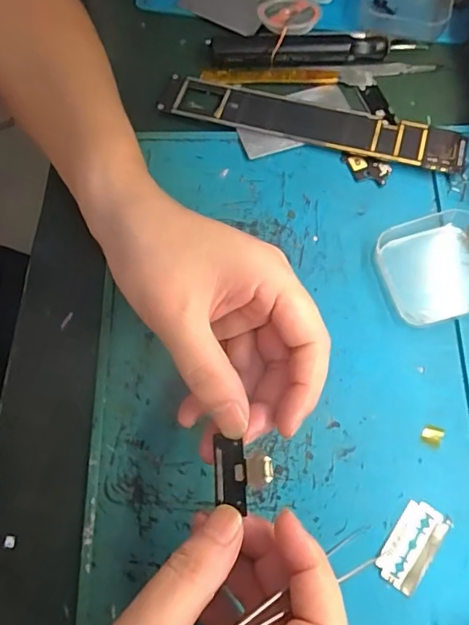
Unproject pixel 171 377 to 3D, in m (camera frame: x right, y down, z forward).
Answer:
(-0.035, 0.037, 0.277)

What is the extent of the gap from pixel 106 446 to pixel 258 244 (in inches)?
5.38

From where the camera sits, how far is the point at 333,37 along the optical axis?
340mm

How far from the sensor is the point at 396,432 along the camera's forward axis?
0.266 metres

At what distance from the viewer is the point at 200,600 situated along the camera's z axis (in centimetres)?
17.7

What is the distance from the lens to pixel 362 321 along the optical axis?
0.286 metres

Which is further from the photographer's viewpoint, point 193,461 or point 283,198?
point 283,198

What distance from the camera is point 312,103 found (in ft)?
1.106

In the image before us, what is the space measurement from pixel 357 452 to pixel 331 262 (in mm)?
113

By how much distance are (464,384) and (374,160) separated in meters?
0.150

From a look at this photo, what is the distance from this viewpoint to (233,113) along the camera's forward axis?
13.08 inches

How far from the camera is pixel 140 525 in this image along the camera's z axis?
251mm

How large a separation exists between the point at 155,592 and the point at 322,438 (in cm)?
12.3

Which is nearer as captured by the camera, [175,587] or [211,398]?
[175,587]

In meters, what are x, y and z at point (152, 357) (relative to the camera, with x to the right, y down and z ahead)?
(-0.048, 0.026, 0.284)

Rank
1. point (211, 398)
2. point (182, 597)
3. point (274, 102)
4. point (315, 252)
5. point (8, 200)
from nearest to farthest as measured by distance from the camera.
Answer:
point (182, 597) < point (211, 398) < point (315, 252) < point (274, 102) < point (8, 200)

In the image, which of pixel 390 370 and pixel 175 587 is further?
pixel 390 370

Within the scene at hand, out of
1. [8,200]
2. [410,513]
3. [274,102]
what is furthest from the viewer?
[8,200]

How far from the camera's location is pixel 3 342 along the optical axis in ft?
1.551

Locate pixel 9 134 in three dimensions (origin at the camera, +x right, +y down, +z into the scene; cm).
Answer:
(-54.4, -43.2, 118.9)

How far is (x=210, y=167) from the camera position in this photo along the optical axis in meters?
0.325

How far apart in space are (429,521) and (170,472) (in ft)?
0.446

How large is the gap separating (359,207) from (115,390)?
187 mm
